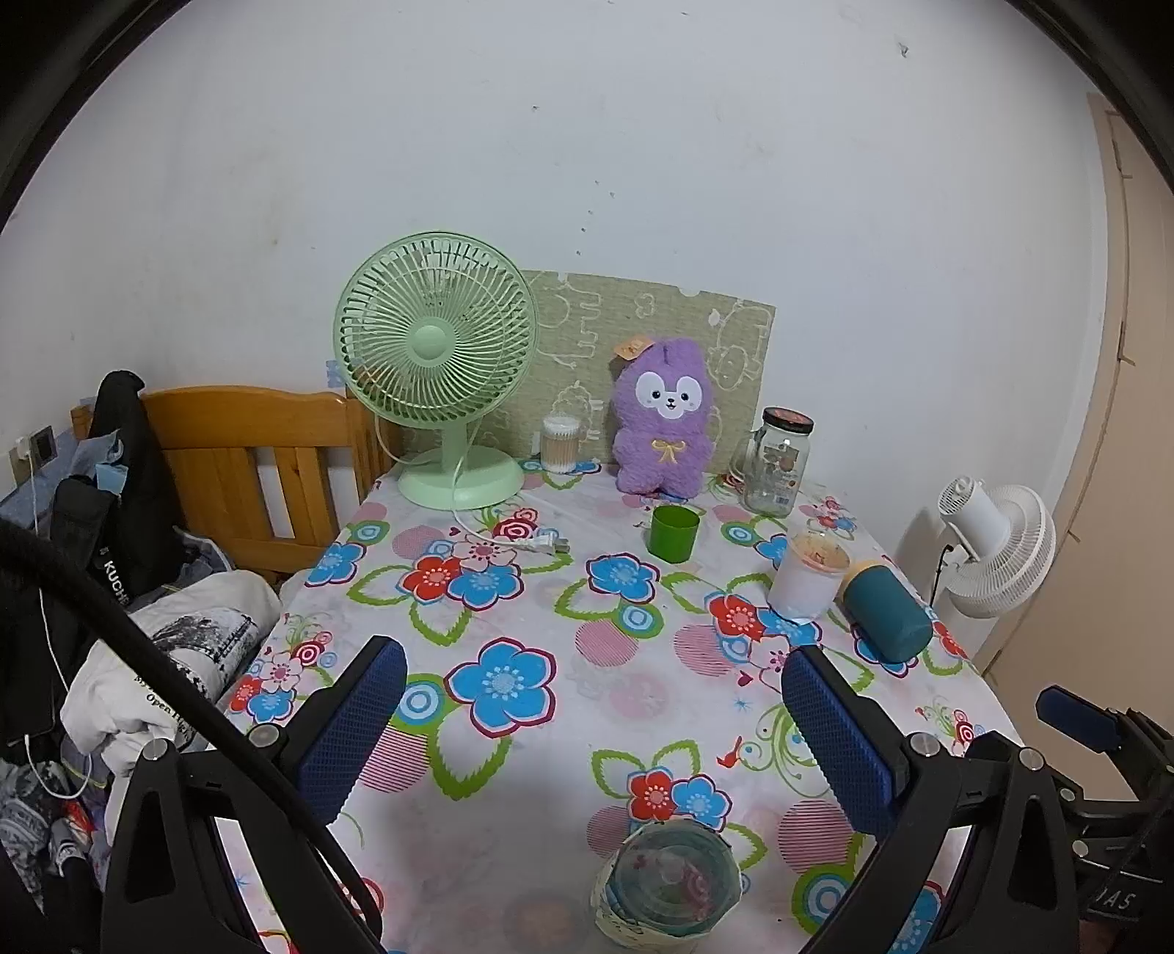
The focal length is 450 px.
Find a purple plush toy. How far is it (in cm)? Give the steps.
Location: (662, 398)
Endpoints: (661, 342), (663, 490)
Size in the image = √((663 - 661)² + (490 - 342)²) = 148 px
True size ≈ 21.1 cm
Depth = focal length · true size / size in the image = 450 · 21.1 / 148 = 64.2 cm
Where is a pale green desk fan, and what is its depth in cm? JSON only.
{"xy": [434, 319], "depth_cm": 39.3}
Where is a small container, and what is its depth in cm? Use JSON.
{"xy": [776, 459], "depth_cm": 56.4}
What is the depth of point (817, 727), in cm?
8.6
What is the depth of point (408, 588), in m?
0.406
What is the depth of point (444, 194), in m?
0.493
